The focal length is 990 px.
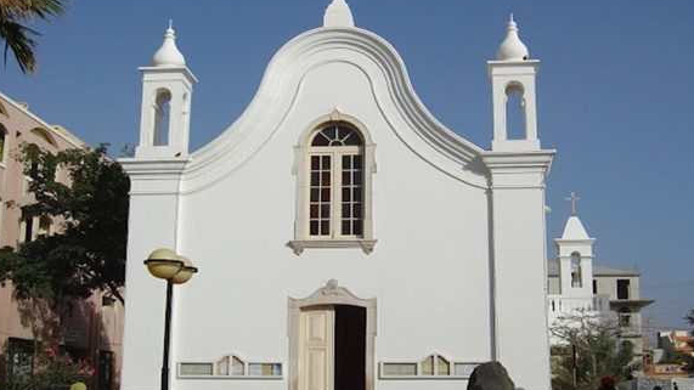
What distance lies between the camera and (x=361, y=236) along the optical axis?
18528 millimetres

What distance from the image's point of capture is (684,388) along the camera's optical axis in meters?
50.2

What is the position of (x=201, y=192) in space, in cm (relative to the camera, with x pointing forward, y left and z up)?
(1920, 282, 5)

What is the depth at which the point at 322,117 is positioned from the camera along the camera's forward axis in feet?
62.8

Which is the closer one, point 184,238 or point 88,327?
point 184,238

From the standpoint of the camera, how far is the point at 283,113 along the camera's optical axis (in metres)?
19.3

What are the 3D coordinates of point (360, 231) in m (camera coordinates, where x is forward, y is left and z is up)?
(18.67, -0.25, -0.69)

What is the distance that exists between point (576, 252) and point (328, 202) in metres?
33.1

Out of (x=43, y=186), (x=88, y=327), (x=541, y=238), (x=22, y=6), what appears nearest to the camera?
(x=22, y=6)

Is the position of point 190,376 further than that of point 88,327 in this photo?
No

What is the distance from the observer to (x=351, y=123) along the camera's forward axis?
19.1m

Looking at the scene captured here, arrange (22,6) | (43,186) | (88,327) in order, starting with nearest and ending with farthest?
(22,6) → (43,186) → (88,327)

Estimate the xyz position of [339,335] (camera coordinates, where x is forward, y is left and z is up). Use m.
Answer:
(20.33, 0.15, -2.90)

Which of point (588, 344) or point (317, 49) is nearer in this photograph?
point (317, 49)

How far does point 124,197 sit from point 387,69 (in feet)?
28.1

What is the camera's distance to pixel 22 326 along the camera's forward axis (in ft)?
111

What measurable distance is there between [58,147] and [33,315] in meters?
6.44

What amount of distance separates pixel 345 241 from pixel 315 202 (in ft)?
3.48

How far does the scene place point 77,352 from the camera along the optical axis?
37.5 metres

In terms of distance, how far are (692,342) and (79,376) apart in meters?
56.4

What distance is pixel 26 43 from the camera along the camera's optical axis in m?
14.8

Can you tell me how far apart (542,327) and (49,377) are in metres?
12.4

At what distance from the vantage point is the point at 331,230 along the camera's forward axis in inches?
735
